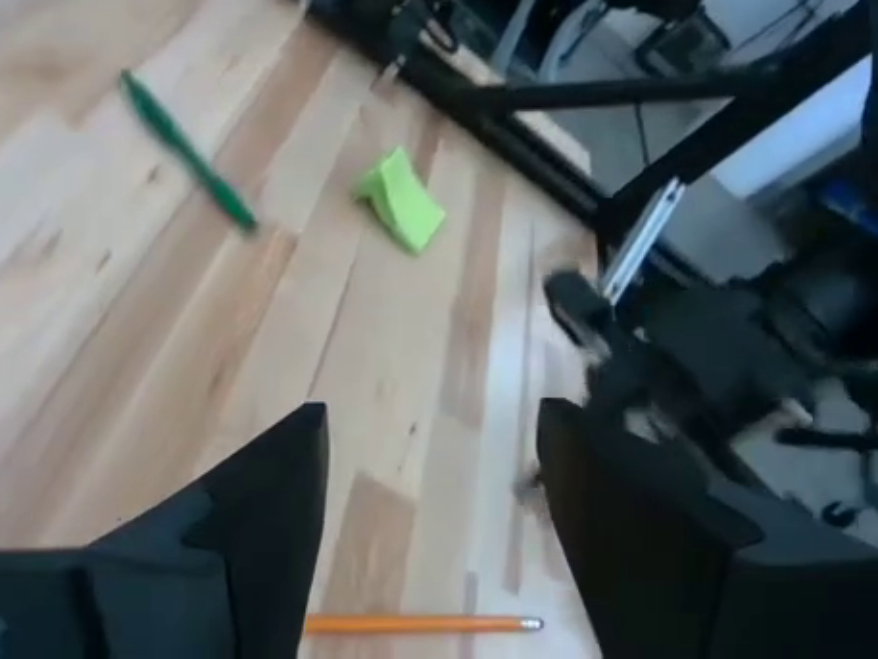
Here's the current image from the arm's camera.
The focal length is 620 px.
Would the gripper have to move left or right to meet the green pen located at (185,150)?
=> The answer is left.
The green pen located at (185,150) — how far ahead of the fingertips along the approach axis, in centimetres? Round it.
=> 34 centimetres along the approach axis.
